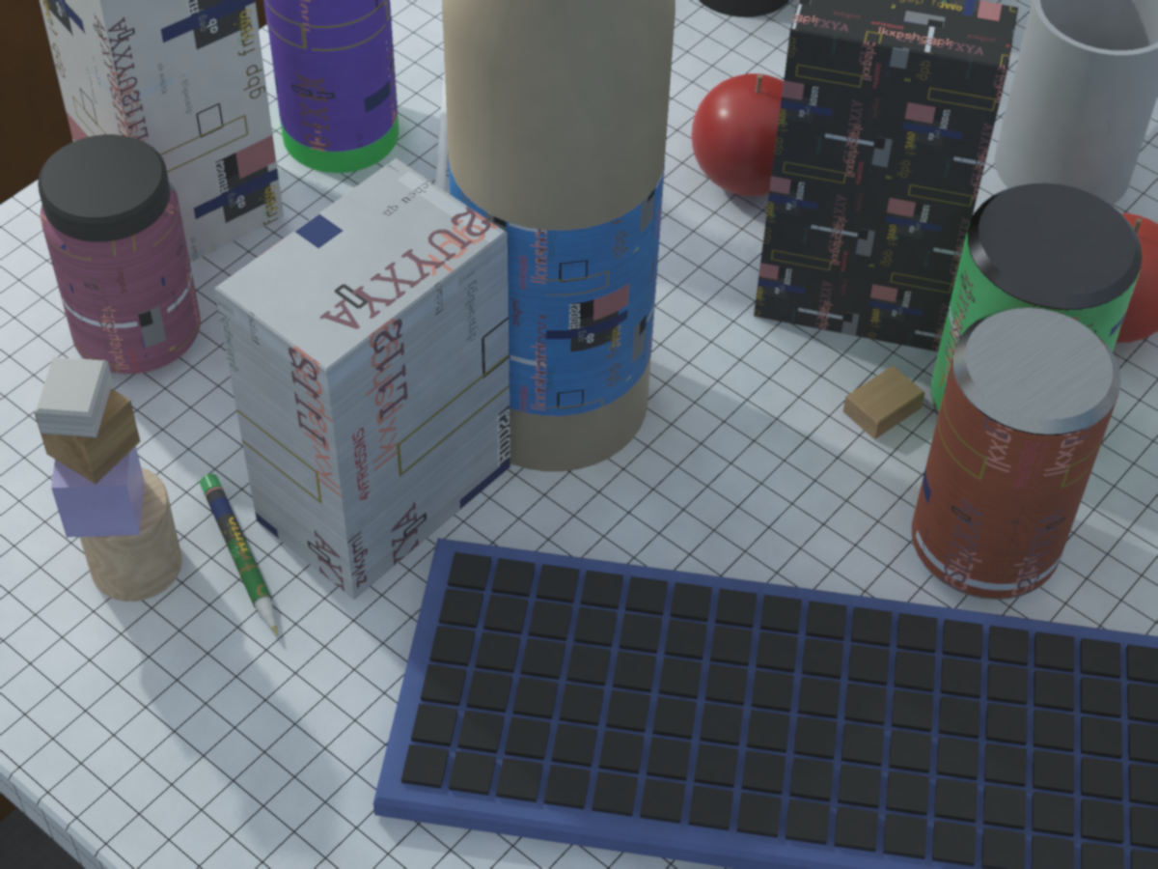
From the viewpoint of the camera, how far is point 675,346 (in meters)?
0.962

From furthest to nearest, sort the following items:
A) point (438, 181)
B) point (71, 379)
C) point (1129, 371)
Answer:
point (438, 181) → point (1129, 371) → point (71, 379)

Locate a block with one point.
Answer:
[883, 402]

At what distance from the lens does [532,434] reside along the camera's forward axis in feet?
2.933

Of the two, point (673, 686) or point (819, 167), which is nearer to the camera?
point (673, 686)

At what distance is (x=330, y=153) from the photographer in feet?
3.345

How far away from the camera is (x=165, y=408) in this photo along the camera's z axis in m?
0.932

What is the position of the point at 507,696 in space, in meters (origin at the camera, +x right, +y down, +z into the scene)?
(-0.029, 0.106, 0.819)

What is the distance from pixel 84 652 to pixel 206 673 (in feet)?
0.174

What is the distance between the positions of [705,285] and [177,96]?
0.875ft

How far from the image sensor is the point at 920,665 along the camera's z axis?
0.832 meters

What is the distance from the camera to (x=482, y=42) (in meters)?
0.736

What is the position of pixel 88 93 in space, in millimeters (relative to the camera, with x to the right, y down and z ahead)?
(-226, -157, 929)

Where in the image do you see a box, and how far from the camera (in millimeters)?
[880, 162], 879 millimeters

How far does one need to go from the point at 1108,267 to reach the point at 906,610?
0.167 m

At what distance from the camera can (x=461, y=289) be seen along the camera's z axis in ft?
2.600

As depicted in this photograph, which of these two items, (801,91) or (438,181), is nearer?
(801,91)

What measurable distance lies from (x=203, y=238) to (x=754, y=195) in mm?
273

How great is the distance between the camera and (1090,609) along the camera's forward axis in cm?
87.2
